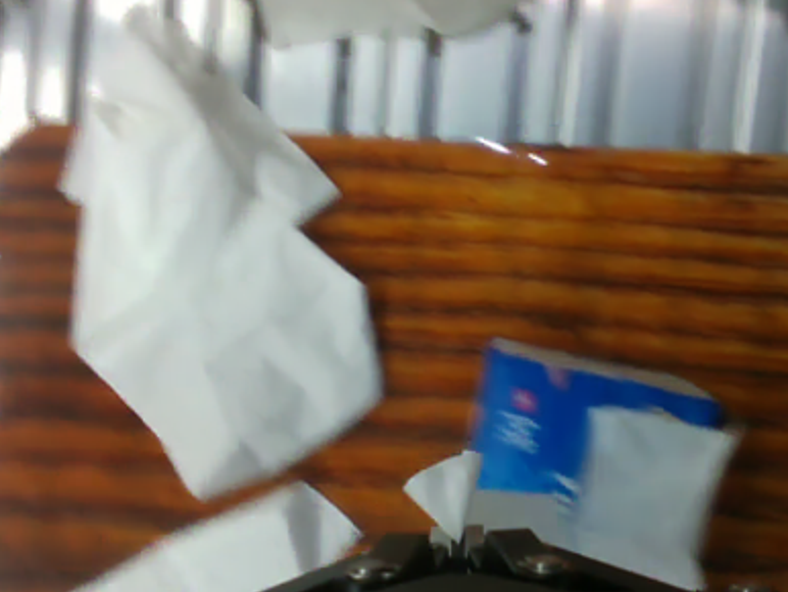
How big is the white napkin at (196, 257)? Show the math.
Actual span ≈ 17.6 cm
Edge pixels: (84, 120), (338, 432)
Apparent span = √((338 − 84)² + (432 − 120)²) = 402 px
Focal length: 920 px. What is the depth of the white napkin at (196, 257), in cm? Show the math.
Distance from the camera = focal length × actual span ÷ apparent span = 920 × 17.6 ÷ 402 = 40.3 cm
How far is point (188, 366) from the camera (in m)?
0.407
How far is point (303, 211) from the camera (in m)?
0.408
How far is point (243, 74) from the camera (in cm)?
41.5
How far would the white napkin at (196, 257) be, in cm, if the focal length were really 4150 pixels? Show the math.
Distance from the camera = focal length × actual span ÷ apparent span = 4150 × 17.6 ÷ 402 = 181.7 cm
